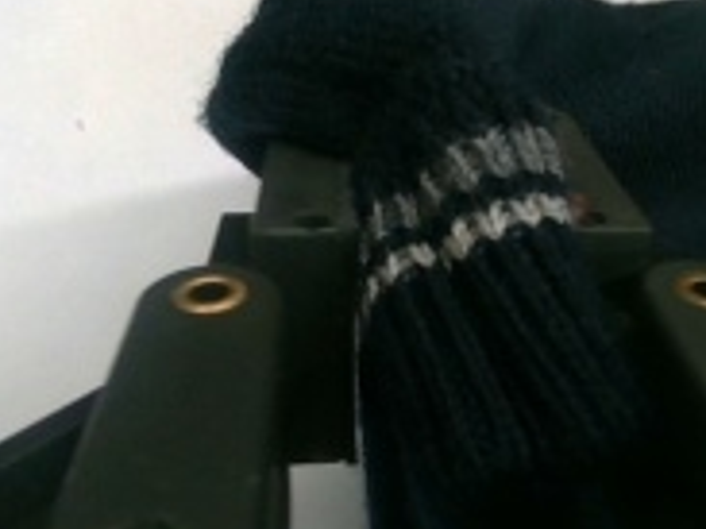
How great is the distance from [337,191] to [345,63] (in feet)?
0.06

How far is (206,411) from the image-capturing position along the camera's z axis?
0.06m

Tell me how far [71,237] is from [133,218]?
0.01 meters

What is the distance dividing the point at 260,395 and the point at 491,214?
3.1cm

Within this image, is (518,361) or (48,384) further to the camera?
(48,384)

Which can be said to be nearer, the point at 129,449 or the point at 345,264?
the point at 129,449

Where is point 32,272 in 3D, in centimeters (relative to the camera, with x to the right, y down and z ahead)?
(-7.4, 0.2, 19.6)

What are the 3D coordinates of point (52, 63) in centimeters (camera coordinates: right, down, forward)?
(-8.3, -5.6, 23.1)

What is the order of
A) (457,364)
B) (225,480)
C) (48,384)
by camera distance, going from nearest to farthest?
(225,480)
(457,364)
(48,384)

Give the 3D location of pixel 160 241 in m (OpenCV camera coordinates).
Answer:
(-0.046, -0.006, 0.203)

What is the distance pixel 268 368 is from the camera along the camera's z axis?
6.7cm

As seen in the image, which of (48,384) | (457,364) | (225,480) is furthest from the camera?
(48,384)

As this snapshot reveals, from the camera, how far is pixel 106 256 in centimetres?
20.0

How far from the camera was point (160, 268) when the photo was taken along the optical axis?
199mm

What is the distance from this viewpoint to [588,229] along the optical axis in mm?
83

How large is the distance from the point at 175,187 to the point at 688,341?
0.16 meters

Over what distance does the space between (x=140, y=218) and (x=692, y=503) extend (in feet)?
0.54

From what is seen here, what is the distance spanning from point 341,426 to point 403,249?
0.02m

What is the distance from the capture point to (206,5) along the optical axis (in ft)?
0.81

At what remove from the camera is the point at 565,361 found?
7.3 cm

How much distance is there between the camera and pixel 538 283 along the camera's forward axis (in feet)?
0.25

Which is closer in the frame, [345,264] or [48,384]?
[345,264]

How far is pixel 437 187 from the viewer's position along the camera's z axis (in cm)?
8.6
